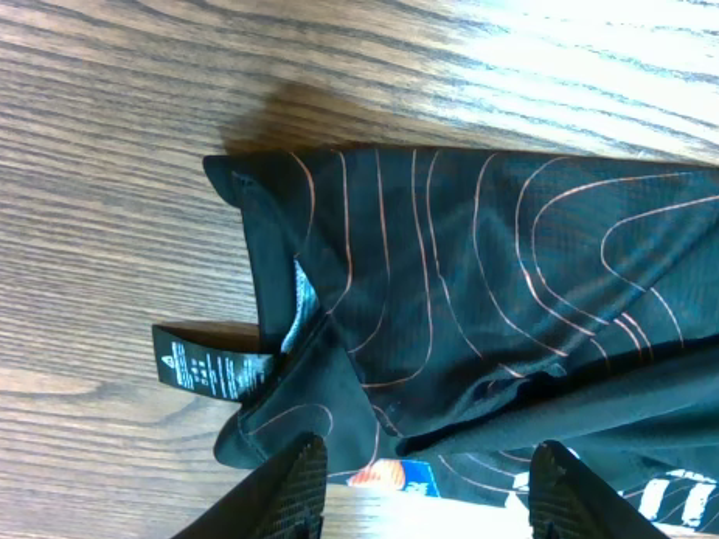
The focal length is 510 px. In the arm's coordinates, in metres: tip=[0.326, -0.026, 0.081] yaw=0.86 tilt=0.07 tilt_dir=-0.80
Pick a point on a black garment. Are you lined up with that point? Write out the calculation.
Black garment: at (656, 312)
Going straight down, the gripper lands at: (431, 264)
Gap right in the picture: about 0.079 m
Gap up in the picture: about -0.019 m
Picture right, in the arm's axes = (cos(yaw), sin(yaw)) = (cos(0.86), sin(0.86)) = (0.652, 0.758)
Picture up, in the arm's axes = (-sin(yaw), cos(yaw)) = (-0.758, 0.652)
Move = gap right * picture right + gap up * picture up = 0.079 * (0.652, 0.758) + (-0.019) * (-0.758, 0.652) = (0.066, 0.047) m
Goal = tip + move = (0.326, -0.026) + (0.066, 0.047) = (0.392, 0.021) m
Distance to move = sqrt(0.066^2 + 0.047^2) = 0.081 m
Lined up (within 0.02 m)? 0.081 >= 0.02, so no
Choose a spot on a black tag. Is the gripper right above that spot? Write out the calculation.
Black tag: at (218, 373)
Going straight down, the gripper lands at: (431, 264)
Gap right in the picture: about -0.082 m
Gap up in the picture: about -0.053 m
Picture right, in the arm's axes = (cos(yaw), sin(yaw)) = (cos(0.86), sin(0.86)) = (0.652, 0.758)
Picture up, in the arm's axes = (-sin(yaw), cos(yaw)) = (-0.758, 0.652)
Move = gap right * picture right + gap up * picture up = -0.082 * (0.652, 0.758) + (-0.053) * (-0.758, 0.652) = (-0.013, -0.097) m
Goal = tip + move = (0.326, -0.026) + (-0.013, -0.097) = (0.313, -0.123) m
Distance to move = sqrt((-0.013)^2 + (-0.097)^2) = 0.098 m
Lined up (within 0.02 m)? 0.098 >= 0.02, so no
